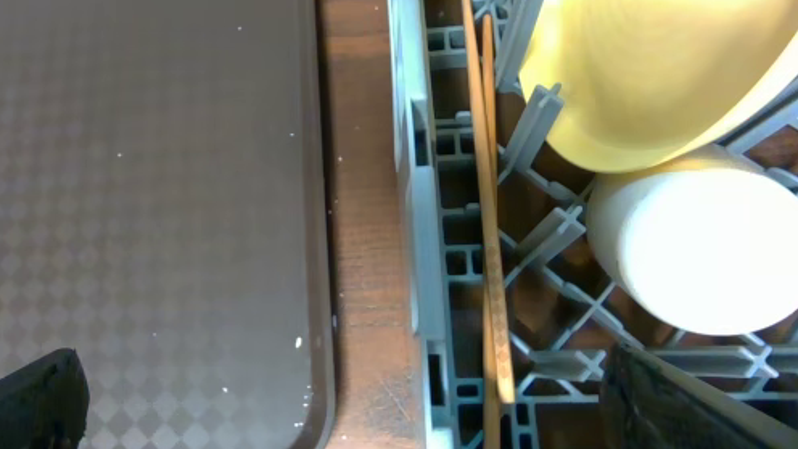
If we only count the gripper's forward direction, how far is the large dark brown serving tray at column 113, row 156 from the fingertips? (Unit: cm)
24.5
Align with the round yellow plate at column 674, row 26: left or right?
right
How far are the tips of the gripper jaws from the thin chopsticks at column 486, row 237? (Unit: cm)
18.9
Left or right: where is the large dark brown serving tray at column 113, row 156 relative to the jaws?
left
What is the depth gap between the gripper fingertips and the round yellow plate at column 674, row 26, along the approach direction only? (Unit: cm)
14.5
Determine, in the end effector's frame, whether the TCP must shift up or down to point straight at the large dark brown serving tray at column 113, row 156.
down
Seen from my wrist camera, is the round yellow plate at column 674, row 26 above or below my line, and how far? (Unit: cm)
up by 4.9
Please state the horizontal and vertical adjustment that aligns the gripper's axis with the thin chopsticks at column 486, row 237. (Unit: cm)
right by 7.7, down by 5.5
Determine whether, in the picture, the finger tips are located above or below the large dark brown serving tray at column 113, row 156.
below
